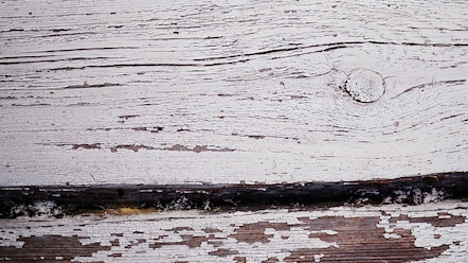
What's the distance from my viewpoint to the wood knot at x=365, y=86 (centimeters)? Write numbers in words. Thirty-two centimetres.
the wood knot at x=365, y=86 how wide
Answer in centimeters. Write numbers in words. Two centimetres.
